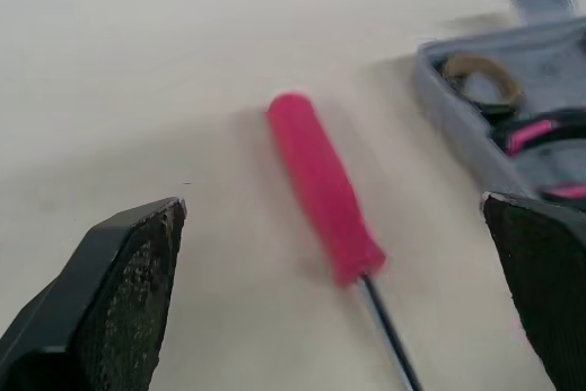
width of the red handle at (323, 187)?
The physical width of the red handle at (323, 187) comes out to 0.022 m.

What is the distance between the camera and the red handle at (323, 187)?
Seen from the camera, the red handle at (323, 187) lies at a depth of 0.172 m.

